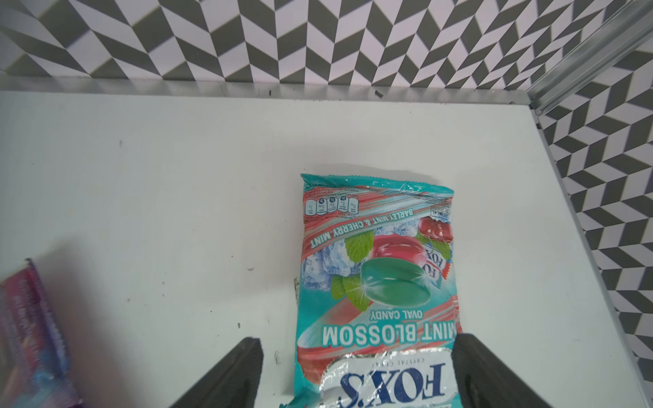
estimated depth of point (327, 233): 6.7in
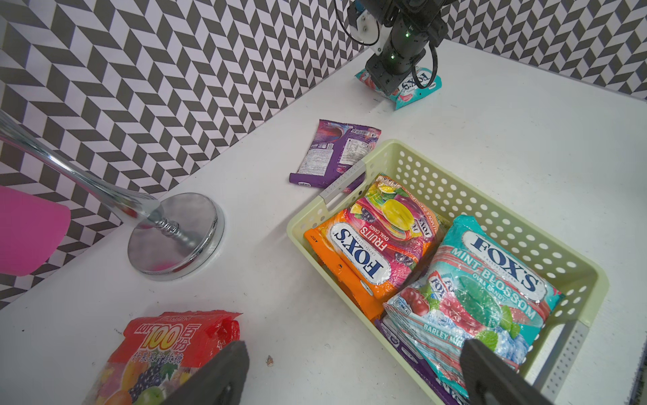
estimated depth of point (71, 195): 14.6in
